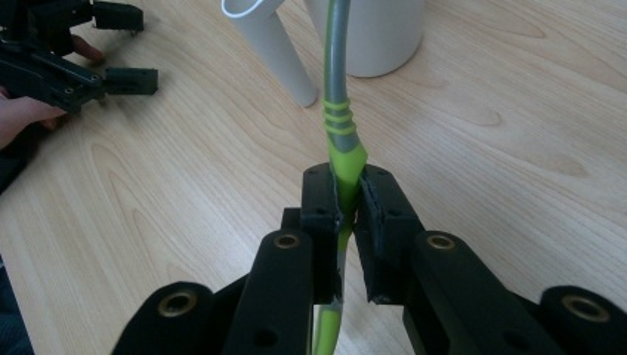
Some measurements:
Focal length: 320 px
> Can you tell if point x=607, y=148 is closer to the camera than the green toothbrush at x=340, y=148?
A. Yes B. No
B
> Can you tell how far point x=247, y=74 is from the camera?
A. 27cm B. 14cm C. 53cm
A
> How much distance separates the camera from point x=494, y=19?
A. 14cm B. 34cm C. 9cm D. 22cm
D
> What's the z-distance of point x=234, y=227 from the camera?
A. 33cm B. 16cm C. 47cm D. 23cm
D
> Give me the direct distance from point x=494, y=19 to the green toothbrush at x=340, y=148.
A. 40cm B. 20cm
B
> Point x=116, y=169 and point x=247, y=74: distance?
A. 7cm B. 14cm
B
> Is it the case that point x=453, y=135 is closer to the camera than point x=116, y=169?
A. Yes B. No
A
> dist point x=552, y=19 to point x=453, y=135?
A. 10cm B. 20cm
A
